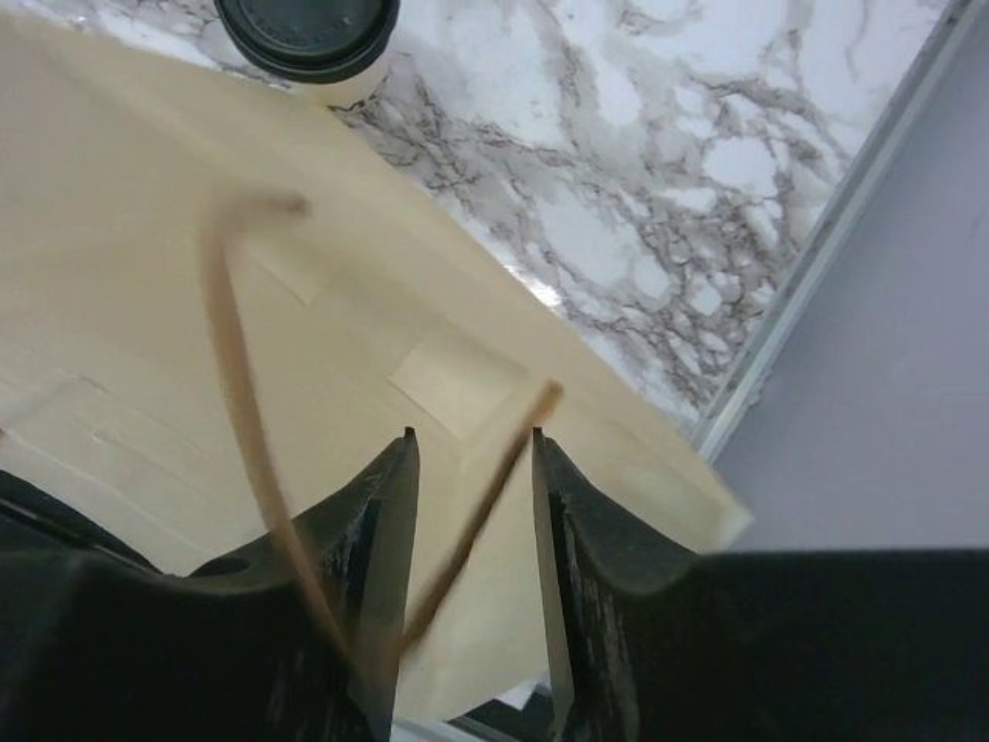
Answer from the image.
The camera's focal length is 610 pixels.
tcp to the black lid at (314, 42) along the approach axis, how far Counting only the direction the gripper points, the black lid at (314, 42) is ahead of the jaw tips by 0.228 m.
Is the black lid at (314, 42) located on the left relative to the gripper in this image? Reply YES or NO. YES
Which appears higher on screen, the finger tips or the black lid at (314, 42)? The black lid at (314, 42) is higher in the image.
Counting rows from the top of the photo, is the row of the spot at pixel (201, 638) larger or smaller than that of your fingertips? The row number is larger for the spot at pixel (201, 638).
